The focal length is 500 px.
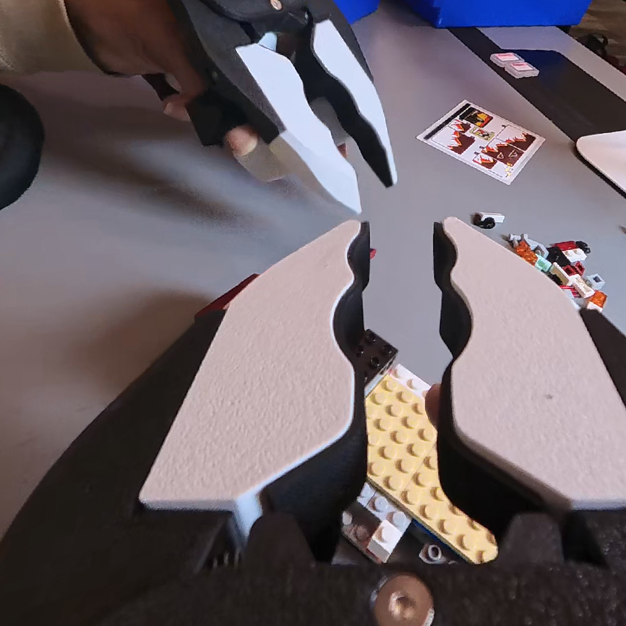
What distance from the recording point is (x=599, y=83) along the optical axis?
0.499 metres

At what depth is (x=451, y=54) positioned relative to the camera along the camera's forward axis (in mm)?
490

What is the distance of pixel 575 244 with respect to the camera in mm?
309

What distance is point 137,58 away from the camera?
27.0 cm

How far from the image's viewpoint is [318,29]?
245 millimetres

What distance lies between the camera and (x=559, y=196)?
0.347m

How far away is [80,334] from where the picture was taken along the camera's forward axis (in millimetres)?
244

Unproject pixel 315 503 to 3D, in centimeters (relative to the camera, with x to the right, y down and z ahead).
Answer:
(0.2, 2.6, 7.5)

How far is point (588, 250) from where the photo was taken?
0.307 metres

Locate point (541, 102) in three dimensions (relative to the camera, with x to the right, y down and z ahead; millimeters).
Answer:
(232, -213, 447)

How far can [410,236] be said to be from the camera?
30.3 cm

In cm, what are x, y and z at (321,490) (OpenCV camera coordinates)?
(0.3, 2.4, 7.4)
